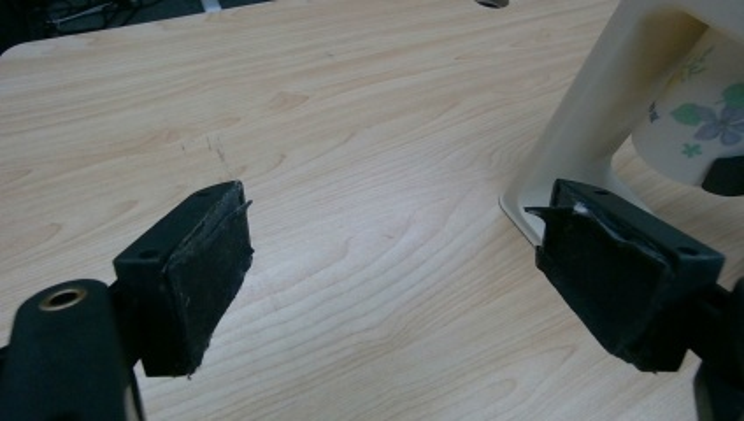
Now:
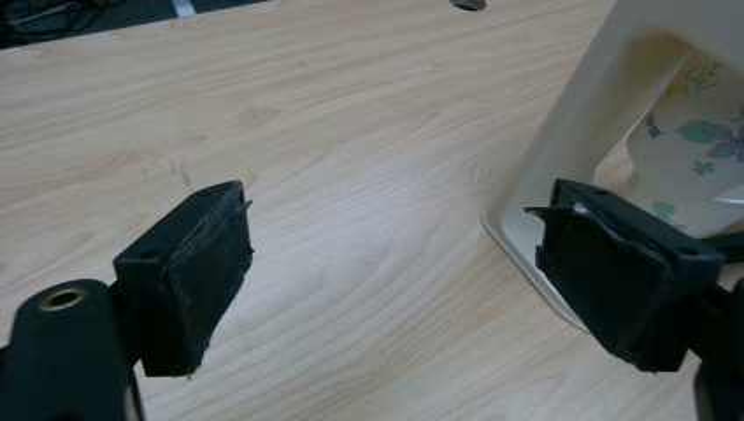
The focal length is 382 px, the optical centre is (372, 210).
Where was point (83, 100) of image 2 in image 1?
[128, 83]
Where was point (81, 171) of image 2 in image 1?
[126, 145]
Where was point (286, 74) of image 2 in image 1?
[315, 63]
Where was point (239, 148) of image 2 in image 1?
[270, 129]
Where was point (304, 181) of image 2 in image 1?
[330, 161]
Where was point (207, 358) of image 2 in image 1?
[238, 315]
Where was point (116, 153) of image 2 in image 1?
[158, 131]
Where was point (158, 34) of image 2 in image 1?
[197, 25]
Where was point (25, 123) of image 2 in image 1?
[78, 102]
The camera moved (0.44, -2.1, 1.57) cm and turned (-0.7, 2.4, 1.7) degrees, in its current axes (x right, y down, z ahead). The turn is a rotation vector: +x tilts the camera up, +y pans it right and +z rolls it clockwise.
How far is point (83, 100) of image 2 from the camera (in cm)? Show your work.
Same point in image 1: (128, 83)
Lens distortion: small
Without the rotation = (128, 83) rotated by (0.7, -2.4, -1.7) degrees = (100, 82)
Disparity in y = 82 - 100 = -18 px
Pixels from centre = 82 - 210 = -128 px
Depth = (focal length * move down - pixels from centre * move ahead) / disparity = (382 * (-2.1) - (-128) * 1.57) / (-18) = (-802.2 - (-200.96)) / (-18) = -601.24 / (-18) = 33.4 cm
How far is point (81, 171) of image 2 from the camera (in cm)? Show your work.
Same point in image 1: (126, 145)
Lens distortion: small
Without the rotation = (126, 145) rotated by (0.7, -2.4, -1.7) degrees = (100, 146)
Disparity in y = 146 - 171 = -25 px
Pixels from centre = 146 - 210 = -64 px
Depth = (focal length * move down - pixels from centre * move ahead) / disparity = (382 * (-2.1) - (-64) * 1.57) / (-25) = (-802.2 - (-100.48)) / (-25) = -701.72 / (-25) = 28.1 cm
